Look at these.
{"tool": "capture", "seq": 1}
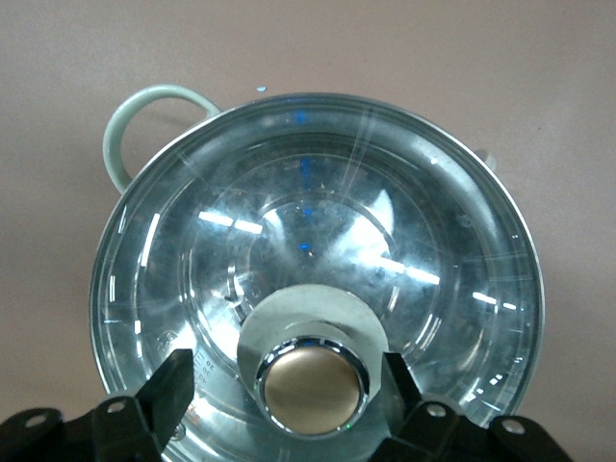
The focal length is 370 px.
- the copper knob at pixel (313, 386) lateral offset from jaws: right: 1 cm
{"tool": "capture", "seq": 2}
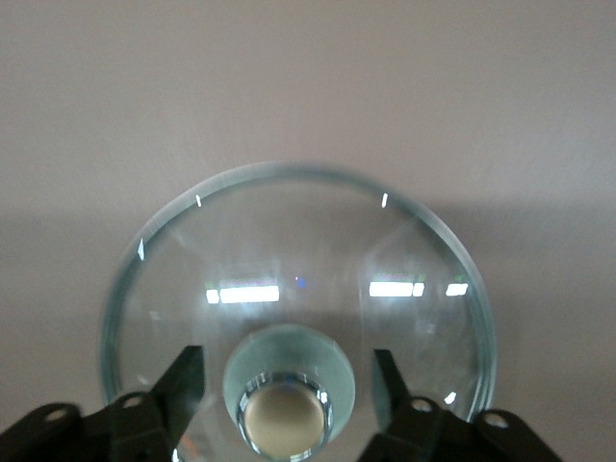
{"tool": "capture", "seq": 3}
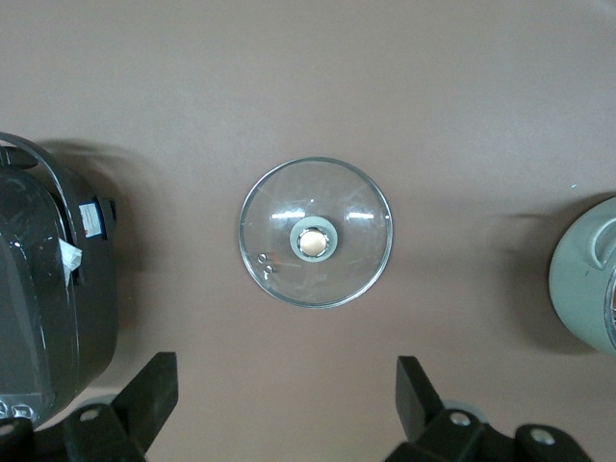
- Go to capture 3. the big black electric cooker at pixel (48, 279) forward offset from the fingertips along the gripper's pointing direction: 28 cm
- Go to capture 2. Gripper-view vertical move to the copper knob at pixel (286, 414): down
